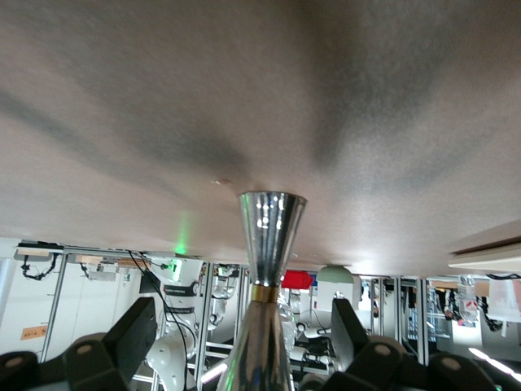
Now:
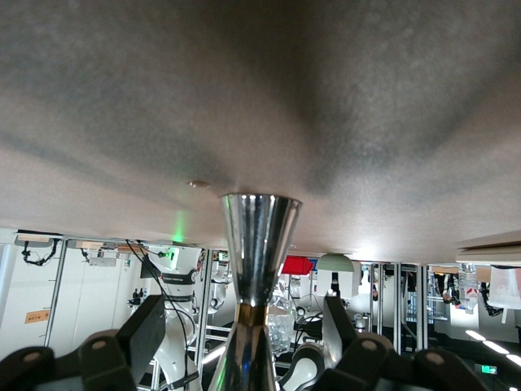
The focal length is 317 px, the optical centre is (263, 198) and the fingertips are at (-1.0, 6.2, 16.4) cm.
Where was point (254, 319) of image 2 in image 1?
[267, 297]
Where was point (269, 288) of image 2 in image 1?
[279, 272]
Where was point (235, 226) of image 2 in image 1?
[250, 220]
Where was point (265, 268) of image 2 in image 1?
[277, 254]
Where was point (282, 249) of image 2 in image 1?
[291, 240]
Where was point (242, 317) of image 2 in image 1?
[256, 296]
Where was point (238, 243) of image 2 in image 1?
[253, 233]
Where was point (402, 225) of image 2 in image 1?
[398, 224]
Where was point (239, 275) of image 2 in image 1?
[254, 261]
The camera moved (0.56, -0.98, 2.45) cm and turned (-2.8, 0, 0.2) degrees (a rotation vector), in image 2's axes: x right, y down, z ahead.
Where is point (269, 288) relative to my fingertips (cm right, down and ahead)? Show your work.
Same point in image 1: (279, 272)
Lens distortion: small
With the camera's turn undone = (279, 272) rotated by (2.8, 0, -0.2) degrees = (279, 256)
Shift in y = 256 - 288 = -32 px
Pixels from centre = 256 - 198 = 58 px
Depth = (focal length × move down - pixels from centre × move ahead) / shift = (317 × (-0.98) - 58 × 2.45) / (-32) = (-310.66 - 142.1) / (-32) = -452.76 / (-32) = 14.1 cm
Right of the camera = (x - centre x) × depth / focal length = (269 - 263) × 14.1 / 317 = 0.3 cm
Down from the camera = (y - centre y) × depth / focal length = (288 - 198) × 14.1 / 317 = 4.0 cm
From the fingertips = (right, down, depth) - fingertips = (0.3, 4.0, 14.1) - (-1.0, 6.2, 16.4) = (1.3, -2.2, -2.3) cm
Would closing now pinch that exact spot? no
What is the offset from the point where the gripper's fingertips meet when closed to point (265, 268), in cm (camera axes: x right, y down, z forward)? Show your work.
Same point in image 1: (277, 254)
Lens distortion: small
With the camera's turn undone = (277, 254) rotated by (2.8, 0, -0.2) degrees = (277, 238)
Shift in y = 238 - 268 = -30 px
Pixels from centre = 238 - 198 = 40 px
Depth = (focal length × move down - pixels from centre × move ahead) / shift = (317 × (-0.98) - 40 × 2.45) / (-30) = (-310.66 - 98) / (-30) = -408.66 / (-30) = 13.6 cm
Right of the camera = (x - centre x) × depth / focal length = (265 - 263) × 13.6 / 317 = 0.1 cm
Down from the camera = (y - centre y) × depth / focal length = (268 - 198) × 13.6 / 317 = 3.0 cm
From the fingertips = (right, down, depth) - fingertips = (0.1, 3.0, 13.6) - (-1.0, 6.2, 16.4) = (1.1, -3.2, -2.8) cm
Would closing now pinch that exact spot? no
